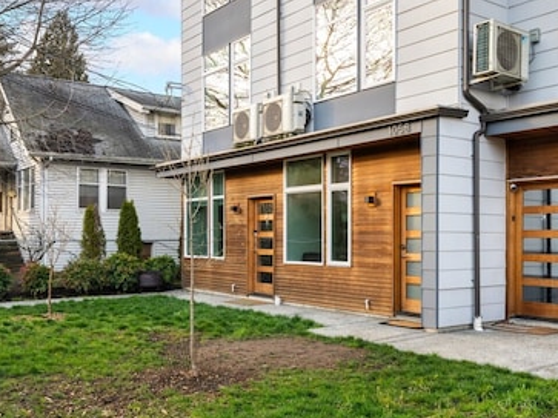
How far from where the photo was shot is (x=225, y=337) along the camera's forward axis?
7370mm

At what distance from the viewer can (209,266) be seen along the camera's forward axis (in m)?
13.1

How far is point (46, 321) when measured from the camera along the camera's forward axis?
8438mm

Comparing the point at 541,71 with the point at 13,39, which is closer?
the point at 541,71

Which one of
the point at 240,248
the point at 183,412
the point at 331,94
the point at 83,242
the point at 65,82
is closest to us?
the point at 183,412

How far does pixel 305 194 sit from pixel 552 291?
428 cm

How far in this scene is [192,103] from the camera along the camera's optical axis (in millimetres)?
13620

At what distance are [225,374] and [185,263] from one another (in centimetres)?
826

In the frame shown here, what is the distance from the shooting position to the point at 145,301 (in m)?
10.9

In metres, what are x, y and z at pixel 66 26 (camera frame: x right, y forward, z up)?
(-4.76, 13.67, 4.07)

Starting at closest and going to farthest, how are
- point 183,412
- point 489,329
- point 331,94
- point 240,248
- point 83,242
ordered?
1. point 183,412
2. point 489,329
3. point 331,94
4. point 240,248
5. point 83,242

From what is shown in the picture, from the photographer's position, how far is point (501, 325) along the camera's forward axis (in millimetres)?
8194

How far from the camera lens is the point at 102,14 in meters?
13.6

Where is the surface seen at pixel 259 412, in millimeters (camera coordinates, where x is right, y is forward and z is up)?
(-143, 4243, -1454)

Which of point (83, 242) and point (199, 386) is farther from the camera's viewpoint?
point (83, 242)

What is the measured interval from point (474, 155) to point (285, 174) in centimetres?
375

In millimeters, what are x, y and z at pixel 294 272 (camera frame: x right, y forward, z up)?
(273, 10785, -1150)

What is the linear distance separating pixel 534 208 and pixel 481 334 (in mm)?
2002

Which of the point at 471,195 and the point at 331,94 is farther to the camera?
the point at 331,94

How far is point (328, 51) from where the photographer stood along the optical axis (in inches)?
399

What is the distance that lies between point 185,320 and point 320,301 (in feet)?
8.51

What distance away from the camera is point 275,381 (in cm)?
512

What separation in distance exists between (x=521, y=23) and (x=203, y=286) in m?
8.08
